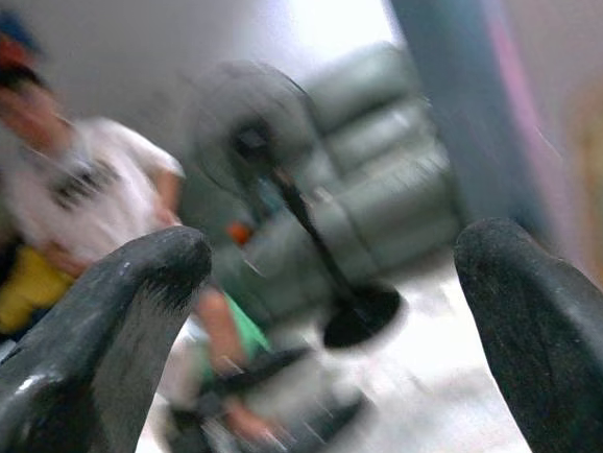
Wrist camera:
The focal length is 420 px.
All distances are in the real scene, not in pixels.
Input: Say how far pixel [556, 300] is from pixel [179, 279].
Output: Close to 7cm.
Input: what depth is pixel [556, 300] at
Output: Roughly 7cm from the viewpoint.
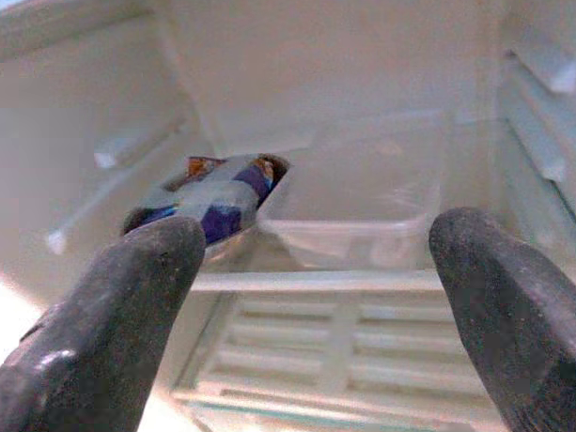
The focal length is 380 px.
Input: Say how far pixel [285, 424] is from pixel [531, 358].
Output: Close to 35cm.
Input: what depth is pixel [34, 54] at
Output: Roughly 29cm from the viewpoint.
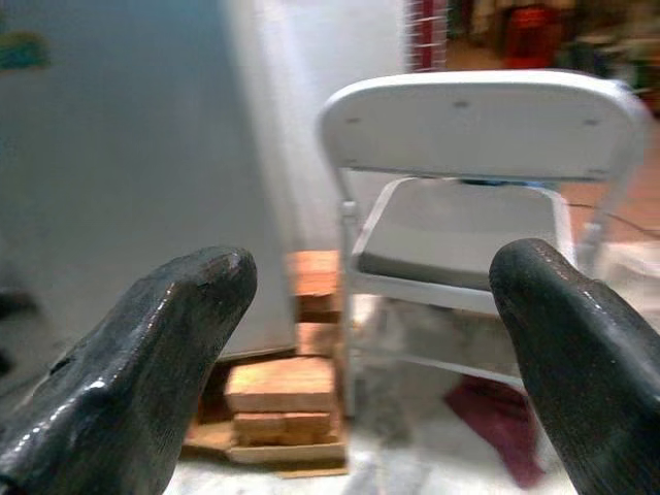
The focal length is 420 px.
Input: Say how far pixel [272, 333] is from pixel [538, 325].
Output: Close to 78cm.
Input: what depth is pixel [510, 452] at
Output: Roughly 85cm from the viewpoint.
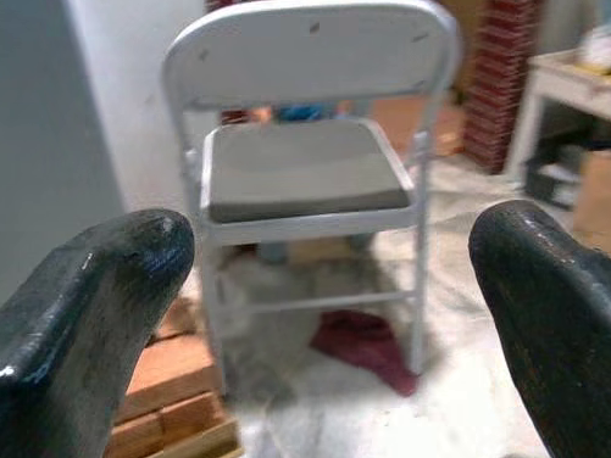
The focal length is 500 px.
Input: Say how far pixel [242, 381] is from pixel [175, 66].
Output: Close to 65cm.
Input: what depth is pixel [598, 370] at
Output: Roughly 7cm from the viewpoint.
